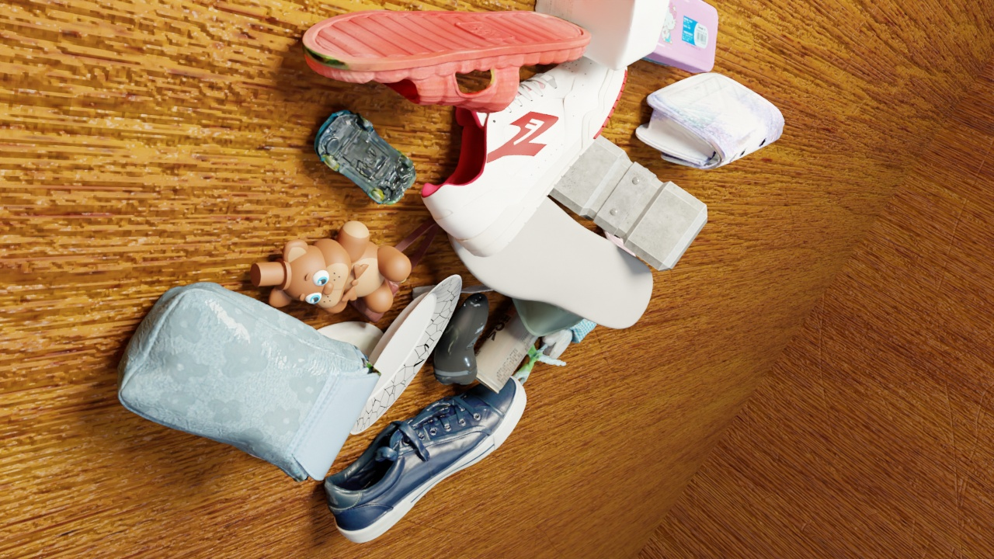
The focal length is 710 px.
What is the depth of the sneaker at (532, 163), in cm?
65.3
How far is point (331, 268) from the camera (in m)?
0.58
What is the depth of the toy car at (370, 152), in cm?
58.0
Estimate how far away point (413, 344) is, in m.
0.71
